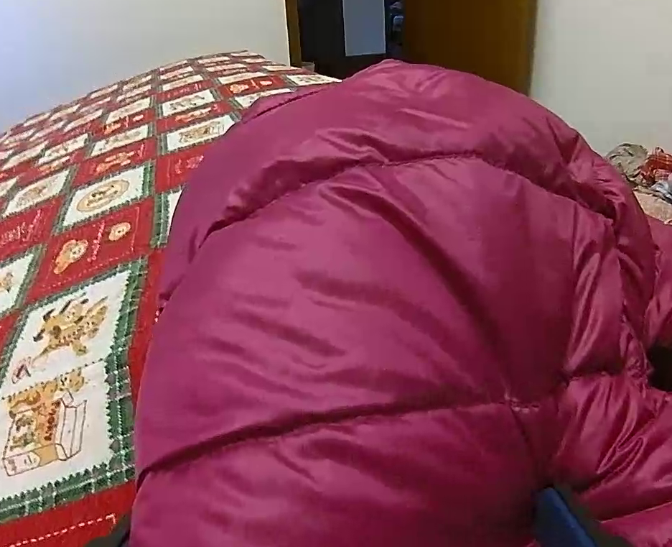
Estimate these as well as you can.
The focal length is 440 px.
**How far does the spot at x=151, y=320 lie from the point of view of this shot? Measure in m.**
0.197 meters

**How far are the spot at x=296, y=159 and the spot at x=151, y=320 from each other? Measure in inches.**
4.7 inches

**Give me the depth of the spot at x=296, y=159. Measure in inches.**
4.7 inches

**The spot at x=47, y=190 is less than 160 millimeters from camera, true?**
no

